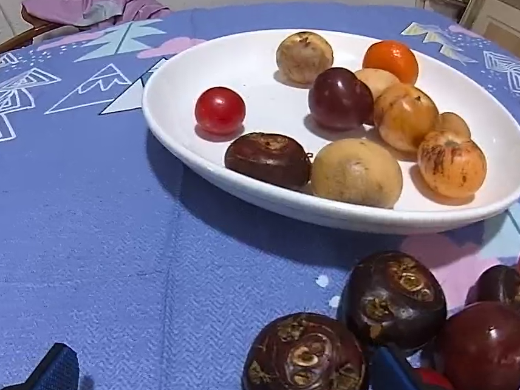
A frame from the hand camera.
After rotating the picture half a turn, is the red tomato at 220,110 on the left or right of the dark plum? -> Right.
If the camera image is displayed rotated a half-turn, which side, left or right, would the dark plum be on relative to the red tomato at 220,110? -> Left.
